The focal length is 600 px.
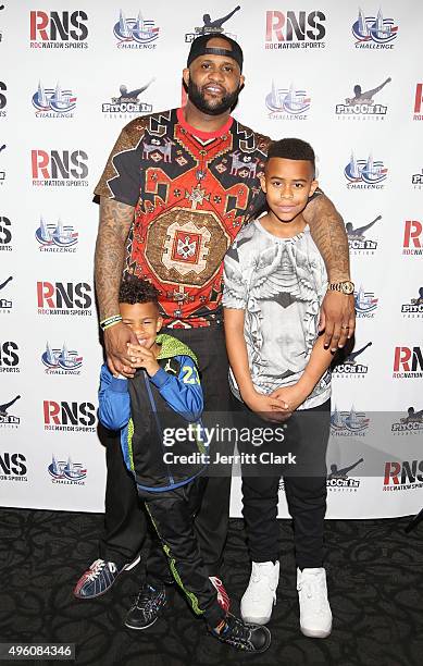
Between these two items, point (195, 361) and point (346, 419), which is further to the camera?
point (346, 419)

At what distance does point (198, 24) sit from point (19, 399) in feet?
7.47

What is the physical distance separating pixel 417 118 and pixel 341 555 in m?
2.32

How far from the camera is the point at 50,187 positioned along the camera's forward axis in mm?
3230

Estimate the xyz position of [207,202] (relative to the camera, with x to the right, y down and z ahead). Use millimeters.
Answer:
(-18, -541, 2510)

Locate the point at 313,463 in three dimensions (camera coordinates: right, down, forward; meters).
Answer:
(0.43, 0.55, 2.55)

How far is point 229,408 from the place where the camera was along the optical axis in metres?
2.75

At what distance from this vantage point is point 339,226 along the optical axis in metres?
2.49

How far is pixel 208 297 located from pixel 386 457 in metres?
1.69

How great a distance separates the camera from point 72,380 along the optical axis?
3508 millimetres

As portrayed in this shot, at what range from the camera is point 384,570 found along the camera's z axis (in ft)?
10.1

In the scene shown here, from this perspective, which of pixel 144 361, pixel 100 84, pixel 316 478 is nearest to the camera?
pixel 144 361

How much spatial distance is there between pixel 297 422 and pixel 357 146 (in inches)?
59.9

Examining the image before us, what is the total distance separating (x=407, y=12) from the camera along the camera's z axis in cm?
296

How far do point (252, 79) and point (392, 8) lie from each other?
754 mm

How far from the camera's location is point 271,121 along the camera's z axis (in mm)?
3104

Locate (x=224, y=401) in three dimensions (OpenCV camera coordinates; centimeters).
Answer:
(6, 31, 274)

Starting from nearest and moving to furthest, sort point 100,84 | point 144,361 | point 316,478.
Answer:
1. point 144,361
2. point 316,478
3. point 100,84

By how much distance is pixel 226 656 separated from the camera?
8.30ft

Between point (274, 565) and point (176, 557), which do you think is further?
point (274, 565)

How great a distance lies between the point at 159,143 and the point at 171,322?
0.76m

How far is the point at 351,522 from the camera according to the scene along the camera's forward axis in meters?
3.58

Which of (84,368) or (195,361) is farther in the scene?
(84,368)
